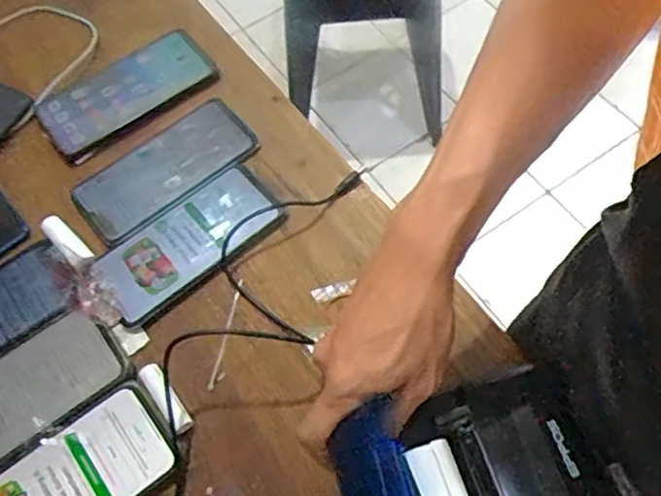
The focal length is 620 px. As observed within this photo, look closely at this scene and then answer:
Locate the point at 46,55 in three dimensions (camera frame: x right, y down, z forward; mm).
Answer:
(-323, -218, 707)

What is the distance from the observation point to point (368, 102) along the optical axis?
1.542m

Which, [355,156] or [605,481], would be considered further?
[355,156]

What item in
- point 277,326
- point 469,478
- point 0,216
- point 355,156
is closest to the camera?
point 469,478

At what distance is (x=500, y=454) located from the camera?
38.4cm

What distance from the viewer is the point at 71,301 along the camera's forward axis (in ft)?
1.643

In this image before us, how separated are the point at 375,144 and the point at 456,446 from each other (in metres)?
1.206

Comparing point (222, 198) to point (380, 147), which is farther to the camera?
point (380, 147)

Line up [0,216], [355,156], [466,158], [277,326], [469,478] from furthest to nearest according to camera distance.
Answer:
1. [355,156]
2. [0,216]
3. [277,326]
4. [469,478]
5. [466,158]

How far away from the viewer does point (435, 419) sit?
1.287 feet

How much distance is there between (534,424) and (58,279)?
37.5 centimetres

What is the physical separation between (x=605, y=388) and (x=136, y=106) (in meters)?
0.480

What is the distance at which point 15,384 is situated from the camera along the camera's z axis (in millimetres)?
490

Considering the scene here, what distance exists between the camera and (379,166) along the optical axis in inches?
57.08

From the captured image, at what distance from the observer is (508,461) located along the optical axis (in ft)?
1.252

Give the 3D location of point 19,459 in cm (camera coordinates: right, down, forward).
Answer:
(-22.4, 15.3, 45.0)

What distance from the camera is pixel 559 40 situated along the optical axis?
33.0cm

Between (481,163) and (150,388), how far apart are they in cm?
30.1

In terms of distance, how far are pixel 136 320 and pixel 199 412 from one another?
0.302ft

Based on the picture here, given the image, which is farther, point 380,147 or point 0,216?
point 380,147

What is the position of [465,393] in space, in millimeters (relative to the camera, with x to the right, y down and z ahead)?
(86, 92, 397)

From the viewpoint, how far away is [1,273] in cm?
53.3

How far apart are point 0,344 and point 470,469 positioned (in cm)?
37.7
